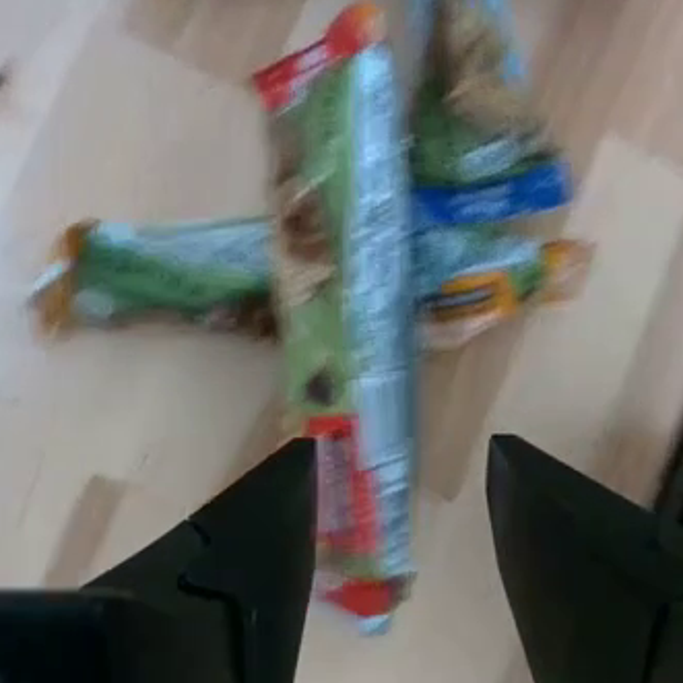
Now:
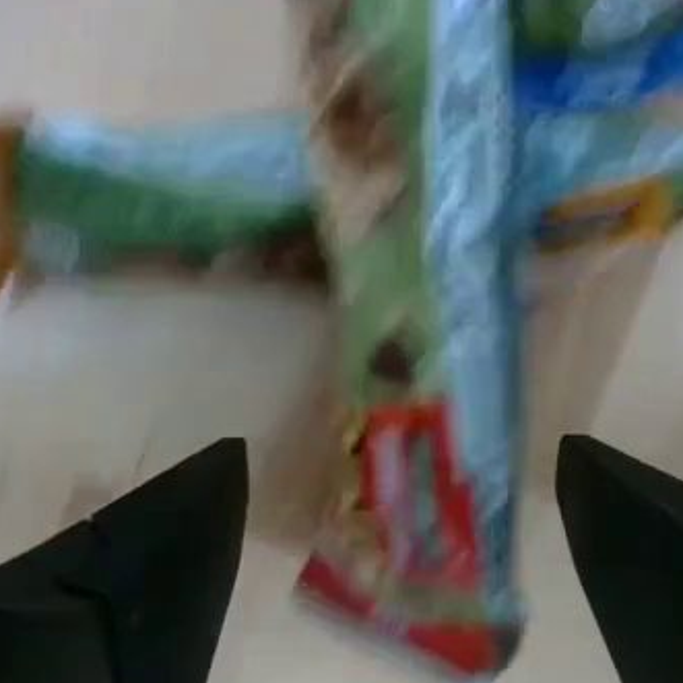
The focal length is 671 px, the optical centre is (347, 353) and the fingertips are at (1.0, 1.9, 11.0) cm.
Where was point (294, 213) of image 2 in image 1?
[260, 288]
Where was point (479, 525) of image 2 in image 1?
[378, 506]
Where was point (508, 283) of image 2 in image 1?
[408, 340]
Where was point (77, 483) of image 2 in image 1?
[90, 482]
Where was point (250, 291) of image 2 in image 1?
[225, 340]
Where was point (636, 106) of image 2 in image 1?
[502, 225]
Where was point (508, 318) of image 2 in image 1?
[407, 363]
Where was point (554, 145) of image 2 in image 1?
[443, 248]
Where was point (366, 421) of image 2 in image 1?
[301, 433]
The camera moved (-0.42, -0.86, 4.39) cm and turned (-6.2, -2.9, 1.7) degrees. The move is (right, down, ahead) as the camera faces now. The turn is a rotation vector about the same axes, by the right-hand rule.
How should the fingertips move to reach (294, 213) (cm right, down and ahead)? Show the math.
In image 1: (260, 288)
Lens distortion: small
Corrected for the turn = (260, 288) rotated by (6.2, 2.9, -1.7) degrees = (290, 216)
Shift in x = 290 − 294 = -4 px, too small to triangulate
Depth by eye ≈ 9.3 cm
Right of the camera = (x − centre x) × depth / focal length = (294 − 347) × 9.3 / 671 = -0.7 cm
Down from the camera = (y − centre y) × depth / focal length = (213 − 353) × 9.3 / 671 = -1.9 cm
Offset = (right, down, depth) − fingertips = (-0.7, -1.9, 9.3) − (1.0, 1.9, 11.0) = (-1.7, -3.8, -1.7) cm
If I closed now, would that point be between the fingertips? no
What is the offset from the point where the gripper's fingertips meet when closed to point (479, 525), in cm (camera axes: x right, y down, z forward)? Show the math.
In image 1: (378, 506)
Lens distortion: small
Corrected for the turn = (378, 506) rotated by (6.2, 2.9, -1.7) degrees = (415, 430)
Shift in y = 430 − 525 = -95 px
Pixels from centre = 430 − 353 = 77 px
Depth = (focal length × move down − pixels from centre × move ahead) / shift = (671 × (-0.86) − 77 × 4.39) / (-95) = (-577.06 − 338.03) / (-95) = -915.09 / (-95) = 9.6 cm
Right of the camera = (x − centre x) × depth / focal length = (479 − 347) × 9.6 / 671 = 1.9 cm
Down from the camera = (y − centre y) × depth / focal length = (525 − 353) × 9.6 / 671 = 2.5 cm
Offset = (right, down, depth) − fingertips = (1.9, 2.5, 9.6) − (1.0, 1.9, 11.0) = (0.9, 0.6, -1.4) cm
If I closed now, would that point be between the fingertips? yes
